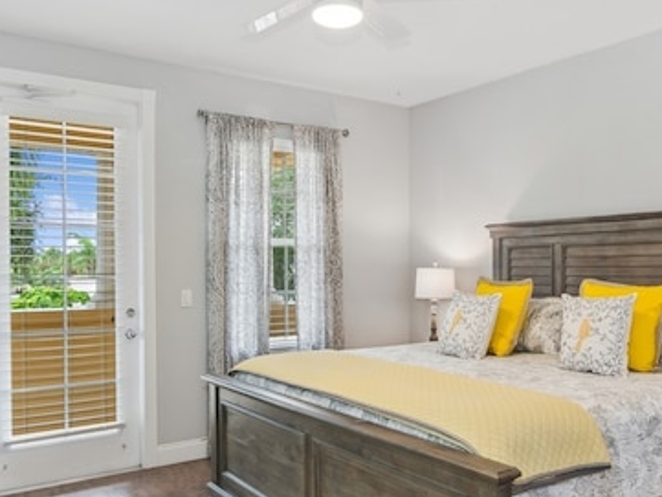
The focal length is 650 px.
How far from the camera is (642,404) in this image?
2.40 metres

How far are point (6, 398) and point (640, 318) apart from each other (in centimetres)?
357

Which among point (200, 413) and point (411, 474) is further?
point (200, 413)

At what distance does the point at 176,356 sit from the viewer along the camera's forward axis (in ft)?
14.7

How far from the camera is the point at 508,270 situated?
4.56 m

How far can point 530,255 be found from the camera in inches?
173

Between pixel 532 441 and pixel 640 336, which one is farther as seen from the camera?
pixel 640 336

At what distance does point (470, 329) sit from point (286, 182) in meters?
2.01

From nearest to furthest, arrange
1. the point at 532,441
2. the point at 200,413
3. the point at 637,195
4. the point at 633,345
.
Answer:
the point at 532,441 → the point at 633,345 → the point at 637,195 → the point at 200,413

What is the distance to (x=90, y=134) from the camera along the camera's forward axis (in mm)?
4251

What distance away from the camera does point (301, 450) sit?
2.72m

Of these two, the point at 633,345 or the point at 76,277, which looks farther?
the point at 76,277

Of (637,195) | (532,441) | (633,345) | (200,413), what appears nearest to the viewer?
(532,441)

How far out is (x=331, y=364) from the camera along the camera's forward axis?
3.18m

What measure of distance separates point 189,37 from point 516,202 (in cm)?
245

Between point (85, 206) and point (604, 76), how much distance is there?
3363 mm

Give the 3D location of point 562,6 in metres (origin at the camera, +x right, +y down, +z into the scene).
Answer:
(1.22, -1.28, 3.37)

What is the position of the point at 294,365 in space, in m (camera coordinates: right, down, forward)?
(-0.17, 0.58, 3.18)

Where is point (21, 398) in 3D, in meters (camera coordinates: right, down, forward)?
(-1.83, 0.90, 4.01)

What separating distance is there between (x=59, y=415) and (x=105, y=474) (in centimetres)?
48

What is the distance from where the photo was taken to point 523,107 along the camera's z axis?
4.57 m

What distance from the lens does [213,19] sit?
3.70 m

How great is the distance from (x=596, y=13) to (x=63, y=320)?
3585 millimetres
